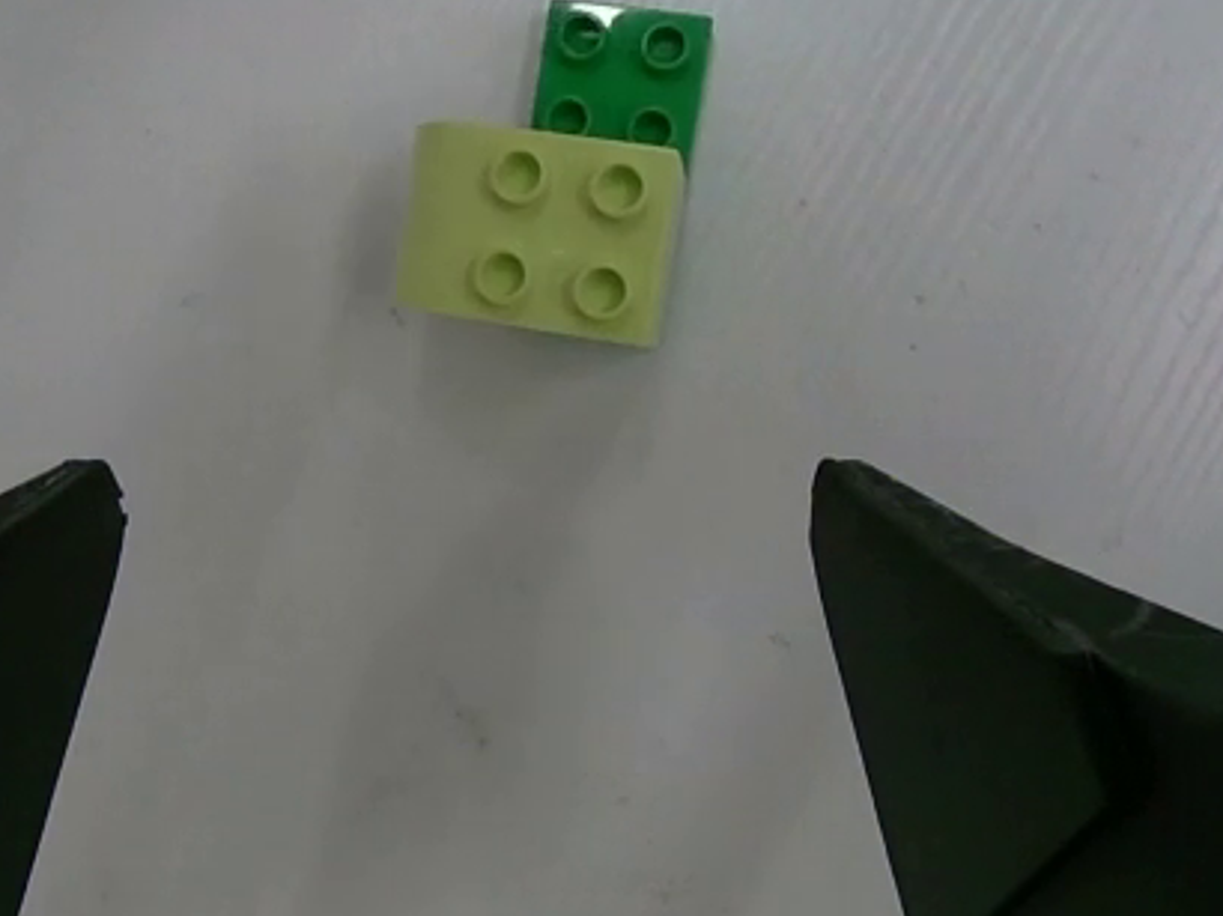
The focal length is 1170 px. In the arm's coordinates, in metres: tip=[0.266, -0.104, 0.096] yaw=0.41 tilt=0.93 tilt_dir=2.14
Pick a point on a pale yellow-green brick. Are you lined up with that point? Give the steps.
Pale yellow-green brick: at (535, 231)
Spot straight below the gripper: (557, 449)
Gap right in the image ~ 0.004 m
Gap up in the image ~ 0.037 m
Image right, in the arm's axes = (cos(yaw), sin(yaw)) = (cos(0.41), sin(0.41)) = (0.917, 0.399)
Image up, in the arm's axes = (-sin(yaw), cos(yaw)) = (-0.399, 0.917)
Move = gap right * image right + gap up * image up = 0.004 * (0.917, 0.399) + 0.037 * (-0.399, 0.917) = (-0.011, 0.036) m
Target = tip + move = (0.266, -0.104) + (-0.011, 0.036) = (0.255, -0.068) m
Length of the move = sqrt((-0.011)**2 + 0.036**2) = 0.038 m
Lined up (within 0.02 m)? 0.038 >= 0.02, so no
